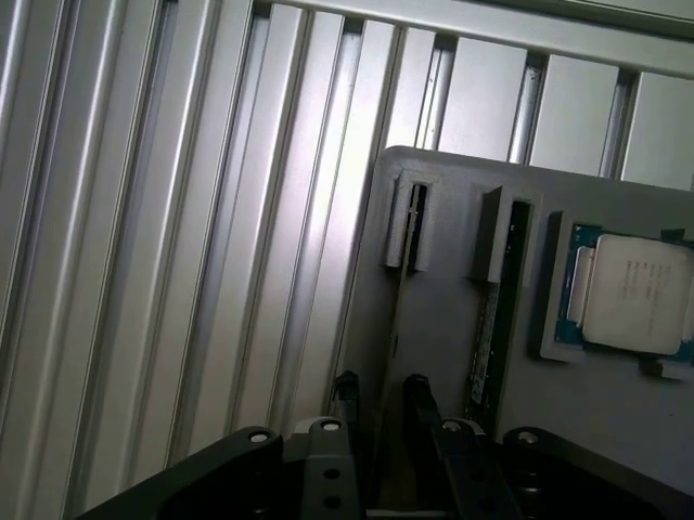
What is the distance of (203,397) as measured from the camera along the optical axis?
0.602 feet

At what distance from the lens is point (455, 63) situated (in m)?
0.180

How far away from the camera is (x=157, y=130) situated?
0.603 feet

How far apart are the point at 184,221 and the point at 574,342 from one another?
0.543 ft

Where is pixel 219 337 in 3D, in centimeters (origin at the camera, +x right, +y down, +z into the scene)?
(-5.4, 3.1, 18.3)

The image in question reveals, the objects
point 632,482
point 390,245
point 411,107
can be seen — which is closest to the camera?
point 632,482

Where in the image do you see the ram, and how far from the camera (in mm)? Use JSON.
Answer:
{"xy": [395, 313], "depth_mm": 162}

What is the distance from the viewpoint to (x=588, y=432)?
17.1 cm

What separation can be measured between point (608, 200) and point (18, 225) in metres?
0.249

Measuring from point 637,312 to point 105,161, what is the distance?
0.734ft

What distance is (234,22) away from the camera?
7.21 inches

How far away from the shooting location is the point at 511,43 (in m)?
0.180

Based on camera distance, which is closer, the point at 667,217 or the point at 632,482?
the point at 632,482

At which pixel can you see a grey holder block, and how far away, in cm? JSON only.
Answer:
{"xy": [445, 359], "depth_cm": 17.1}

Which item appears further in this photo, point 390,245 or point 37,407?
point 37,407

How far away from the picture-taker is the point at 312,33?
7.19 inches

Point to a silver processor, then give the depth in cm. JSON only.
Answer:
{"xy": [633, 294], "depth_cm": 15.7}

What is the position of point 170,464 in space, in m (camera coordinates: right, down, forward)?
(-0.077, 0.087, 0.185)

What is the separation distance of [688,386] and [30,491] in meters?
0.281

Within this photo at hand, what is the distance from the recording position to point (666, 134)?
179 millimetres
